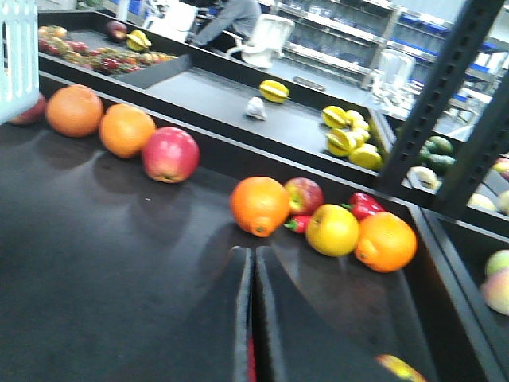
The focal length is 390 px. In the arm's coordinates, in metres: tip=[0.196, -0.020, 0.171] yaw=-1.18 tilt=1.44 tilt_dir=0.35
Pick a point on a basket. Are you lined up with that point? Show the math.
Basket: pixel (18, 13)
Going straight down, the gripper lands: below the picture
Offset right in the picture ≈ -0.245 m
Offset up in the picture ≈ 0.365 m
Picture right, in the arm's axes = (cos(yaw), sin(yaw)) = (cos(-1.18), sin(-1.18)) = (0.381, -0.925)
Picture up, in the arm's axes = (-sin(yaw), cos(yaw)) = (0.925, 0.381)
Move = offset right * picture right + offset up * picture up = -0.245 * (0.381, -0.925) + 0.365 * (0.925, 0.381) = (0.244, 0.366) m
Goal = tip + move = (0.196, -0.020) + (0.244, 0.366) = (0.440, 0.346) m
Length of the move = sqrt(0.244^2 + 0.366^2) = 0.440 m
Lined up (within 0.02 m)? 0.440 >= 0.02, so no
